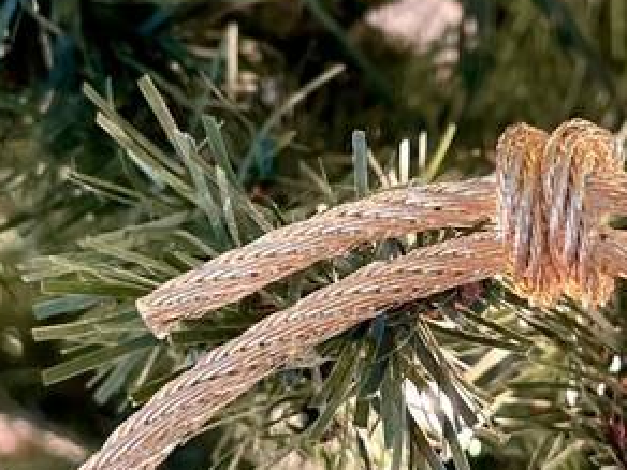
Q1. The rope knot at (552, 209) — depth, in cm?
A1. Depth: 27.4 cm.

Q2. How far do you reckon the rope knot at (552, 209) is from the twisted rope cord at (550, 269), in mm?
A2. Somewhere around 8 mm.

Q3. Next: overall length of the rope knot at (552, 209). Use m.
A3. Roughly 0.022 m.

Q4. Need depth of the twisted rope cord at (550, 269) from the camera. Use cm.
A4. Approximately 27.6 cm.

